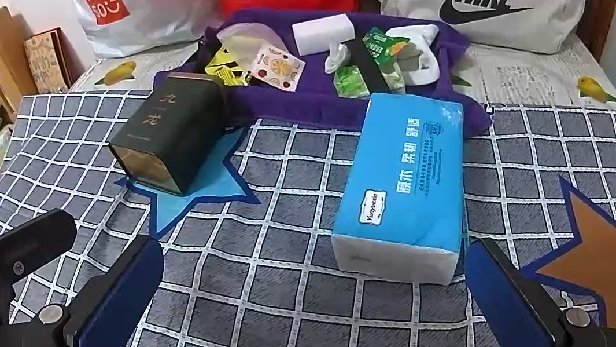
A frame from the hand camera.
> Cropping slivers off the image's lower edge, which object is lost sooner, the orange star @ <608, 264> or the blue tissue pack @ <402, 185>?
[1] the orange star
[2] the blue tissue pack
1
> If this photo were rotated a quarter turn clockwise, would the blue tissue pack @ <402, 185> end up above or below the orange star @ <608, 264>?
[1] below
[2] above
2
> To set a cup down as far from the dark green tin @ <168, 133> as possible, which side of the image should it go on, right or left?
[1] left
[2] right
2
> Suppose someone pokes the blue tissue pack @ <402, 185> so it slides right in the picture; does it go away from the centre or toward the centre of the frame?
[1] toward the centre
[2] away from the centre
2
